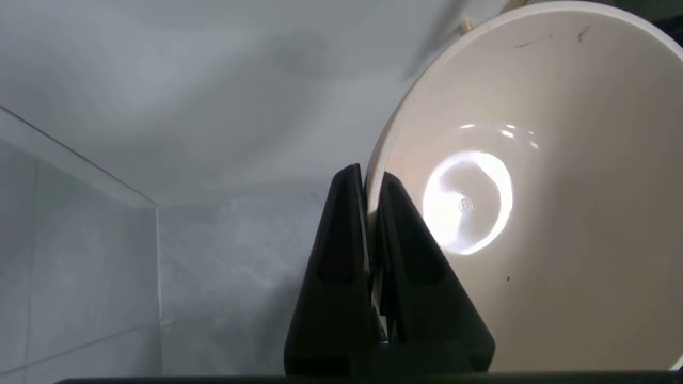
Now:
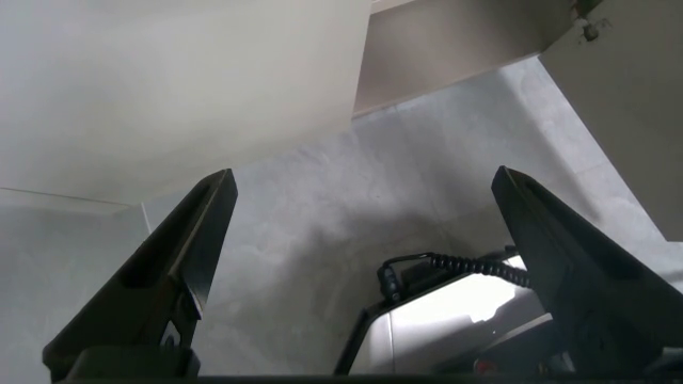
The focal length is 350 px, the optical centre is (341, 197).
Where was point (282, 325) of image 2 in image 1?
[260, 347]
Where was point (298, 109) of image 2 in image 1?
[335, 160]
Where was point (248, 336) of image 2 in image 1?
[225, 352]
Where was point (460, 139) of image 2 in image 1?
hidden
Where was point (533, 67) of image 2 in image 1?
hidden
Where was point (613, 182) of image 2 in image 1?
hidden
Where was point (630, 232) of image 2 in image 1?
hidden
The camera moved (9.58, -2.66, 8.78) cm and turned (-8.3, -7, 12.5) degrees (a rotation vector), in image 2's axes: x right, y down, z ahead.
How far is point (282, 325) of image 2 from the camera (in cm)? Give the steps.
In image 1: (260, 347)
Lens distortion: small
Without the rotation = (260, 347) rotated by (8.3, 7, -12.5) degrees = (333, 297)
Disparity in x = 333 − 282 = 51 px
Pixels from centre = 333 − 341 = -8 px
Depth = (focal length × move right − pixels from centre × move ahead) ÷ disparity = (350 × 9.58 − (-8) × 8.78) ÷ 51 = (3353 − (-70.24)) ÷ 51 = 3423.24 ÷ 51 = 67.1 cm
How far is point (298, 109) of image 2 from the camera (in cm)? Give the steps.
In image 1: (335, 160)
Lens distortion: small
Without the rotation = (335, 160) rotated by (8.3, 7, -12.5) degrees = (364, 105)
Disparity in x = 364 − 298 = 66 px
Pixels from centre = 364 − 341 = 23 px
Depth = (focal length × move right − pixels from centre × move ahead) ÷ disparity = (350 × 9.58 − 23 × 8.78) ÷ 66 = (3353 − 201.94) ÷ 66 = 3151.06 ÷ 66 = 47.7 cm
